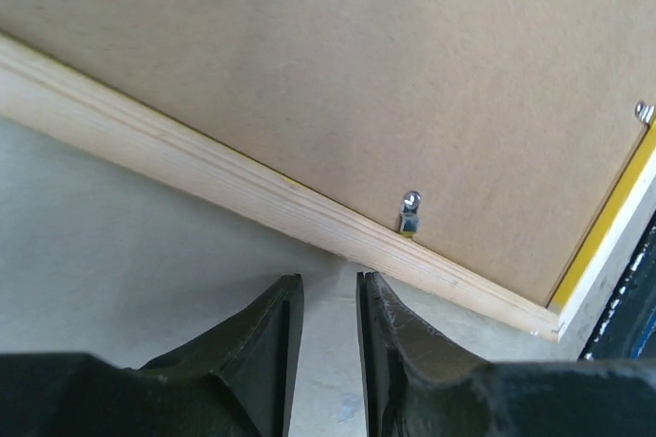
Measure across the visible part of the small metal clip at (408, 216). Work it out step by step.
Physical size: about 1.9 cm
Endpoints: (407, 236), (411, 191)
Apparent size = sqrt((411 - 407)^2 + (236 - 191)^2) = 45 px
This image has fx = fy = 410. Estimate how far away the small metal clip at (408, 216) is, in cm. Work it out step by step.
Distance = focal length * physical size / apparent size = 410 * 1.9 / 45 = 17.3 cm
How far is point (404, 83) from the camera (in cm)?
14.4
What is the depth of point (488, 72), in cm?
15.9
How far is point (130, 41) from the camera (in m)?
0.103
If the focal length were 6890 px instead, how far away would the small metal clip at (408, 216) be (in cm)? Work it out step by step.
Distance = focal length * physical size / apparent size = 6890 * 1.9 / 45 = 290.9 cm
